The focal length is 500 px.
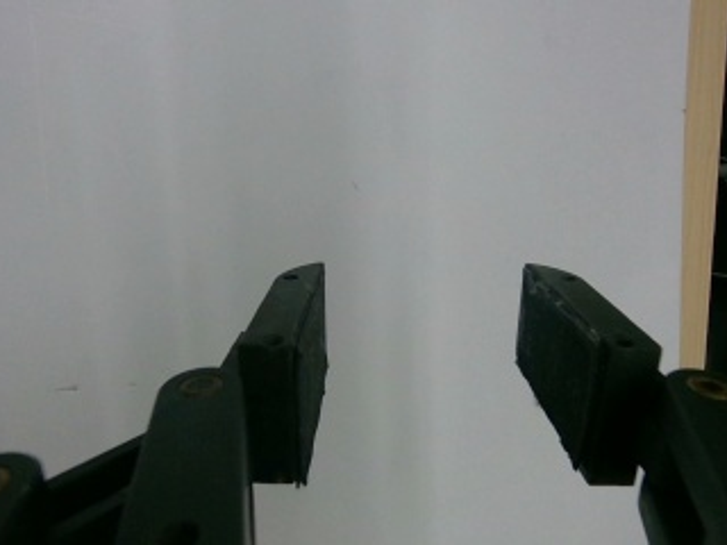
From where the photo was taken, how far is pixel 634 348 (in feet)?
0.22

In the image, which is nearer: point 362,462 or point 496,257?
point 362,462

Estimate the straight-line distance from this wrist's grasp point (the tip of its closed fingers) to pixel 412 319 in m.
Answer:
0.12

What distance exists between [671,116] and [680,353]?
193 mm

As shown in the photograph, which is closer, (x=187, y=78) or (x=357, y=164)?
(x=187, y=78)

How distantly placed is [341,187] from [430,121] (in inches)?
2.22

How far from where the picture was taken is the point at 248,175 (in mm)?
190

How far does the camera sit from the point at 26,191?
0.16 meters

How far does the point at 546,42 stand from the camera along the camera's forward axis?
26.2 cm

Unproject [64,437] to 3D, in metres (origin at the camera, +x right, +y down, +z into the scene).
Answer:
(-0.100, 0.055, 0.168)

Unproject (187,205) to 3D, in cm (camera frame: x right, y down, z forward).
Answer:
(-6.3, -2.4, 18.0)

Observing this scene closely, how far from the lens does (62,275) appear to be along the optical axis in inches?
6.42

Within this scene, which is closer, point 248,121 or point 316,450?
point 248,121

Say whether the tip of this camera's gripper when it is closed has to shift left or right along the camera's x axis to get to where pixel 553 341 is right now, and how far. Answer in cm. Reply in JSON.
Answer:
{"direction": "right", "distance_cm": 2.0}

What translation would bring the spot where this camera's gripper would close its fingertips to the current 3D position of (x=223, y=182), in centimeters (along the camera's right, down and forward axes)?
(-6.5, -4.0, 7.4)

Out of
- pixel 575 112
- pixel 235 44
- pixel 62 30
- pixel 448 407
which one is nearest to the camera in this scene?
pixel 62 30

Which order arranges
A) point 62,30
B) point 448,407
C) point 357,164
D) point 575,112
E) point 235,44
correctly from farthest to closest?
point 575,112 > point 448,407 > point 357,164 > point 235,44 > point 62,30

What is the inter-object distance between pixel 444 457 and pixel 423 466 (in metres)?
0.01

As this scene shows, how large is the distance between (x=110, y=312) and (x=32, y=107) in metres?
0.07

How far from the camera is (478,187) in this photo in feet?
0.81

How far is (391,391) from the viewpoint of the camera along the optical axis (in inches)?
9.14

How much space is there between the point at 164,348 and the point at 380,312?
3.60 inches

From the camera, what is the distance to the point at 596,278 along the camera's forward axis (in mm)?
302

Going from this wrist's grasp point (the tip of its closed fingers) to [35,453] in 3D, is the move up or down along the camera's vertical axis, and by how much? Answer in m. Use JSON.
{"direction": "down", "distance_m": 0.053}

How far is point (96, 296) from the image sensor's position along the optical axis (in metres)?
0.17

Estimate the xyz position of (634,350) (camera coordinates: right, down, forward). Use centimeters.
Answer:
(3.8, 1.1, 6.8)

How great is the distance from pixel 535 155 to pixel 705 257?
26.0cm
